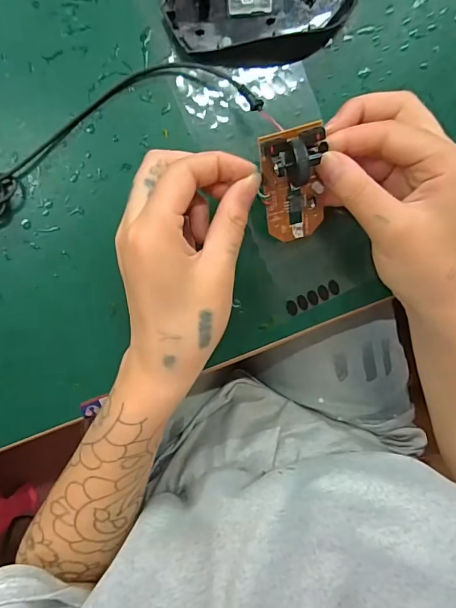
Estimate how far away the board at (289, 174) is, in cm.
23.9
